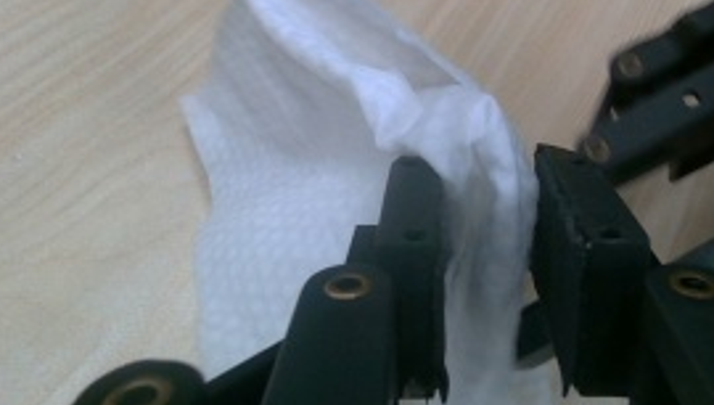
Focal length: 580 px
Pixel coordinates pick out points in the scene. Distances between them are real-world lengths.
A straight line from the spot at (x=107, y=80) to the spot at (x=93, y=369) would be 8 cm long.
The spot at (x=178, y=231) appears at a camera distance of 16 cm.
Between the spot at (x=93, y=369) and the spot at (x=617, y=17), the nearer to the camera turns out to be the spot at (x=93, y=369).
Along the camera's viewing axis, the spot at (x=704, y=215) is 20 cm out.
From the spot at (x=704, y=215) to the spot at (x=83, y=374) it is 20 cm.
